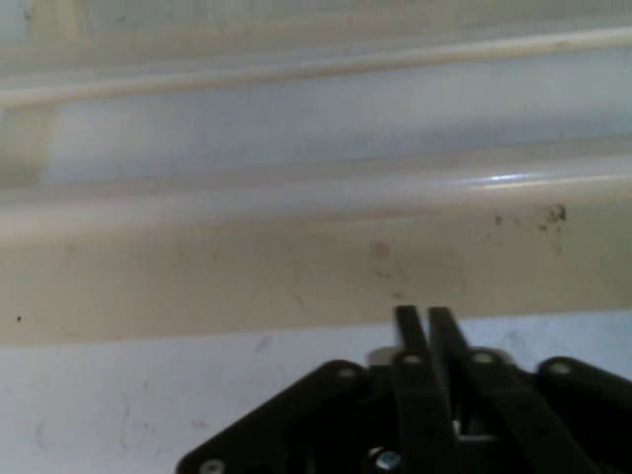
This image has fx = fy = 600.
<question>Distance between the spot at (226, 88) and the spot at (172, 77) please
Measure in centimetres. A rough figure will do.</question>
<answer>Close to 3cm.</answer>
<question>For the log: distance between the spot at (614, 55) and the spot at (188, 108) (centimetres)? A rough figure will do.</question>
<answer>Close to 25cm.</answer>
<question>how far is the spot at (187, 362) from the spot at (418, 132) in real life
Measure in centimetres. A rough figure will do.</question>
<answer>Straight line: 18cm.</answer>
